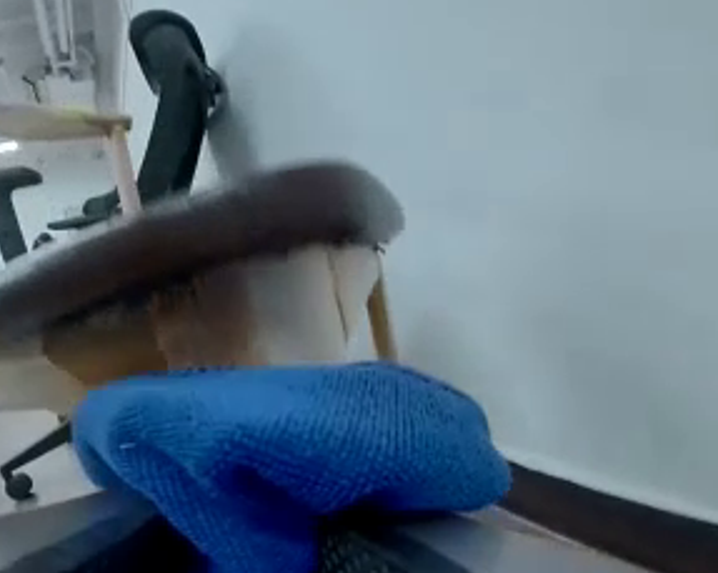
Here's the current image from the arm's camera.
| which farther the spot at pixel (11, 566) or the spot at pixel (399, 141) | The spot at pixel (399, 141). |
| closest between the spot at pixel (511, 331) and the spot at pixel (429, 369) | The spot at pixel (511, 331). |
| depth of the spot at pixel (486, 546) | 2.8 inches. |
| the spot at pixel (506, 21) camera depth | 15.1 inches. |
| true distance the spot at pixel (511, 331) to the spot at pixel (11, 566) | 20.0 inches. |
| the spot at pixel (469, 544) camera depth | 2.9 inches. |
